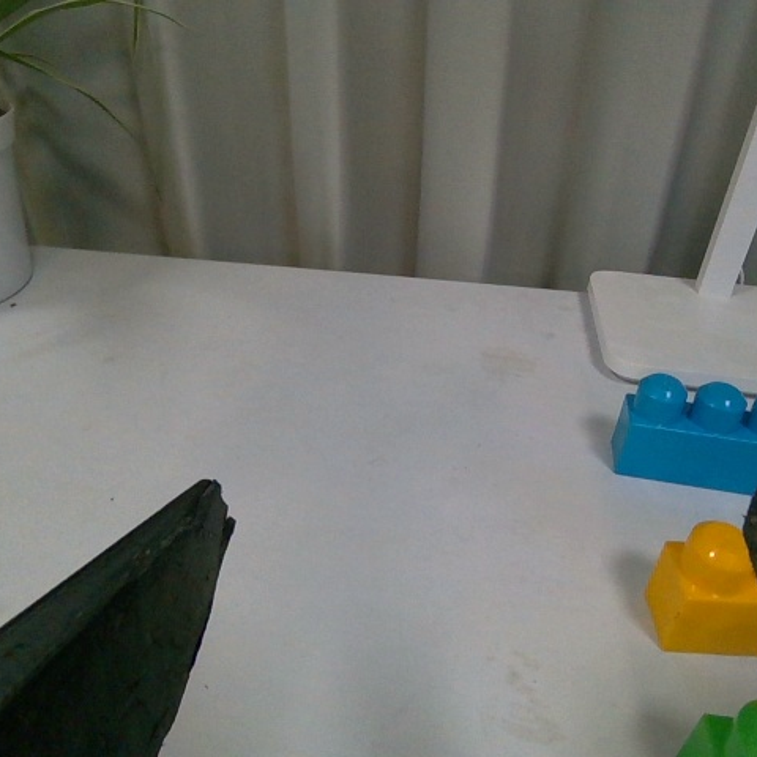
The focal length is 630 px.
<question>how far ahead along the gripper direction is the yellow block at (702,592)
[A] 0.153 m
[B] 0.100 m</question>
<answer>[B] 0.100 m</answer>
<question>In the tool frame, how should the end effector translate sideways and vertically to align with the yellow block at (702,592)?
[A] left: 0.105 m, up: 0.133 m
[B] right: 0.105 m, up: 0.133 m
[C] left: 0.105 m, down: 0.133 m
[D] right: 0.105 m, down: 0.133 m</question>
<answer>[D] right: 0.105 m, down: 0.133 m</answer>
